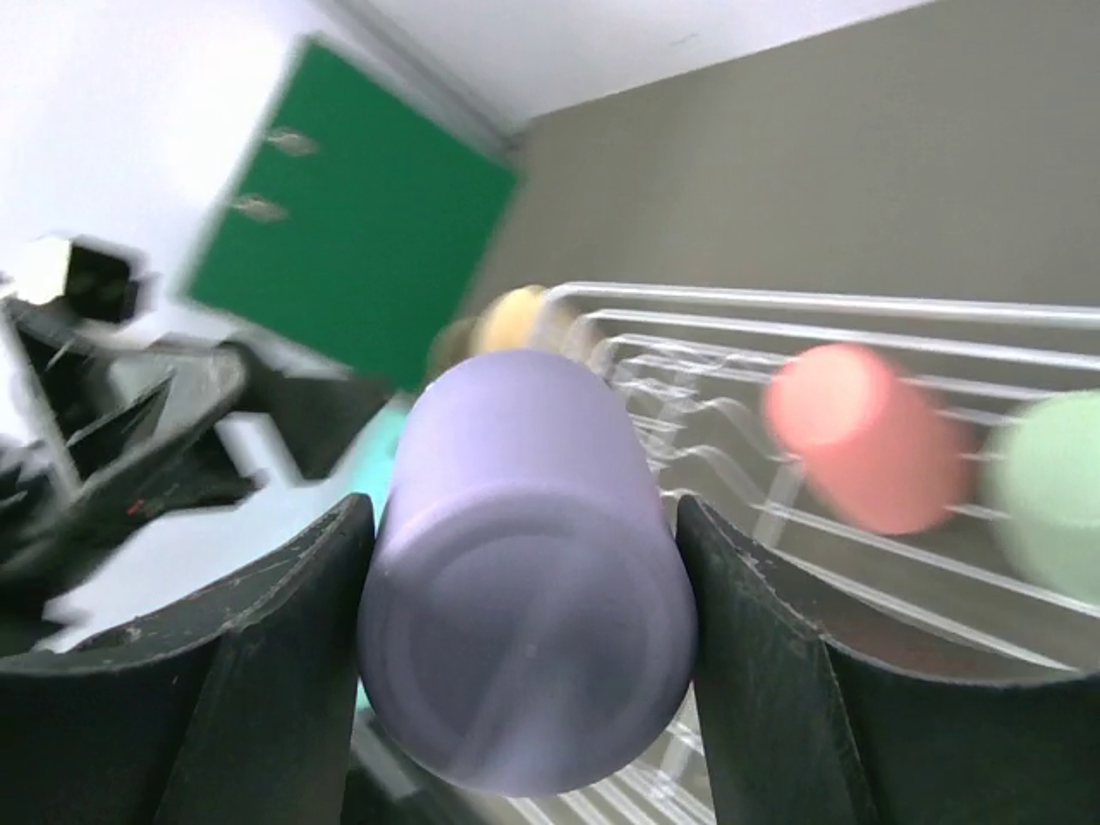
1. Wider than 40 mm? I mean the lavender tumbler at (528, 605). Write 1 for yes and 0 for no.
1
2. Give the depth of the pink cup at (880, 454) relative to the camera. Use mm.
302 mm.
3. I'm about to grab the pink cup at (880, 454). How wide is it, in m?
0.070 m.
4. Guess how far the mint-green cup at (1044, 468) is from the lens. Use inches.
9.5 in.
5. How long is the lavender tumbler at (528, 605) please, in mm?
92 mm.
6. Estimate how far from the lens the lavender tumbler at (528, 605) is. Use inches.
4.4 in.
